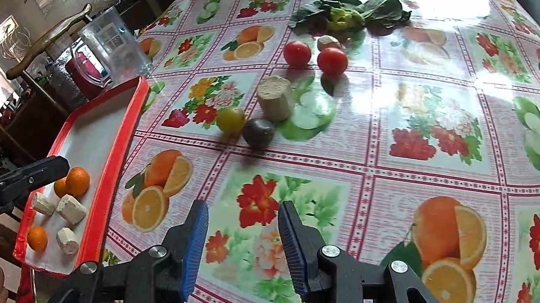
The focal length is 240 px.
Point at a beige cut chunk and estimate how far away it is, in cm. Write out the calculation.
Pixel: (275, 96)
Edge pixels: (259, 103), (293, 93)
Span in pixels = √((293 - 259)² + (103 - 93)²) = 35 px
Actual span ≈ 3.2 cm
Depth = focal length · actual span / span in pixels = 240 · 3.2 / 35 = 21.9 cm
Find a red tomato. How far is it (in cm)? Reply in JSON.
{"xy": [331, 60], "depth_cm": 21.4}
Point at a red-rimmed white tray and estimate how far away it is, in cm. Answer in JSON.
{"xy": [95, 135], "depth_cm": 33.8}
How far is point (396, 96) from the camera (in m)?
0.18
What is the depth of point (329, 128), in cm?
19.2
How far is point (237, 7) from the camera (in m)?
0.39
